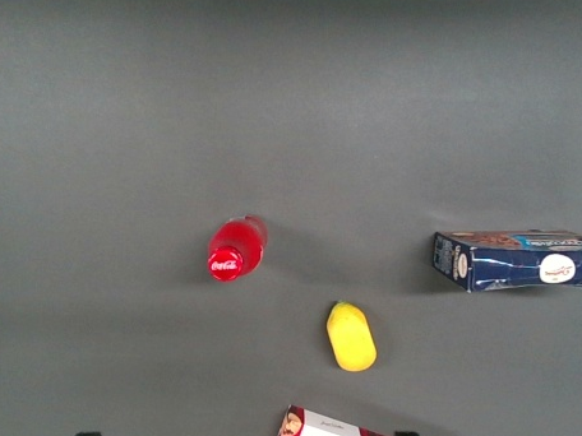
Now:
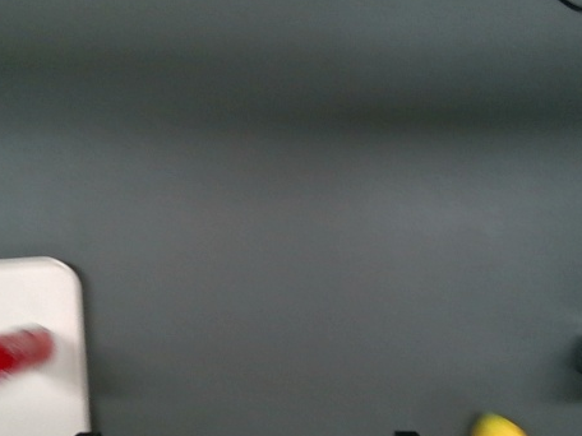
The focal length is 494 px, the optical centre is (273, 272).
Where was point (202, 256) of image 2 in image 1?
[67, 147]
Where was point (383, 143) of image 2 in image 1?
[246, 29]
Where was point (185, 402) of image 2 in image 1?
[60, 287]
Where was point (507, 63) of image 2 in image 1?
out of view
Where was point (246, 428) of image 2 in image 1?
[118, 312]
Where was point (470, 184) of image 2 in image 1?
[334, 75]
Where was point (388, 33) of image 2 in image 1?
out of view
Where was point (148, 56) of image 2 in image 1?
out of view
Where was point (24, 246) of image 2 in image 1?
out of view
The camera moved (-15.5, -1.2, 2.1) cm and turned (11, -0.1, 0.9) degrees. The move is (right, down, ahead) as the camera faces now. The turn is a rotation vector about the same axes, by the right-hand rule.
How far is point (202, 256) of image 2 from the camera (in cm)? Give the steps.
In image 1: (67, 147)
Lens distortion: small
With the camera's turn undone = (67, 147) rotated by (-11, 0.1, -0.9) degrees = (73, 248)
Disparity in x = 73 - 202 = -129 px
Pixels from centre = 73 - 273 = -200 px
Depth = (focal length * move right - pixels from centre * move ahead) / disparity = (494 * (-15.5) - (-200) * 2.1) / (-129) = (-7657 - (-420)) / (-129) = -7237 / (-129) = 56.1 cm
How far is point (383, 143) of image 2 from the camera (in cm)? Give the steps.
In image 1: (246, 29)
Lens distortion: small
With the camera's turn undone = (246, 29) rotated by (-11, 0.1, -0.9) degrees = (246, 138)
Disparity in x = 246 - 383 = -137 px
Pixels from centre = 246 - 273 = -27 px
Depth = (focal length * move right - pixels from centre * move ahead) / disparity = (494 * (-15.5) - (-27) * 2.1) / (-137) = (-7657 - (-56.7)) / (-137) = -7600.3 / (-137) = 55.5 cm
